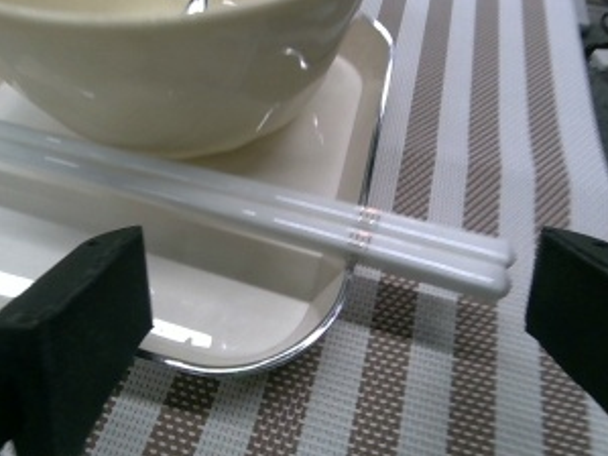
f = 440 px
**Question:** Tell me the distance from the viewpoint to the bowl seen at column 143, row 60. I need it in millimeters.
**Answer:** 89 millimeters

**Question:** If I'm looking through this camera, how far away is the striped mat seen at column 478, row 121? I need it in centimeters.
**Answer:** 16.9 centimeters

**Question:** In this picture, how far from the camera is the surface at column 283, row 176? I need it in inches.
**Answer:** 5.8 inches

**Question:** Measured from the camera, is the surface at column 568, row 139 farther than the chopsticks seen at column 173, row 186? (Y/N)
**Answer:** Y

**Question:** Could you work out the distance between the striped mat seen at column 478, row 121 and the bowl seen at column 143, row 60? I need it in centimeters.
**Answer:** 12.8 centimeters

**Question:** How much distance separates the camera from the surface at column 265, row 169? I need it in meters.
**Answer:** 0.148 meters

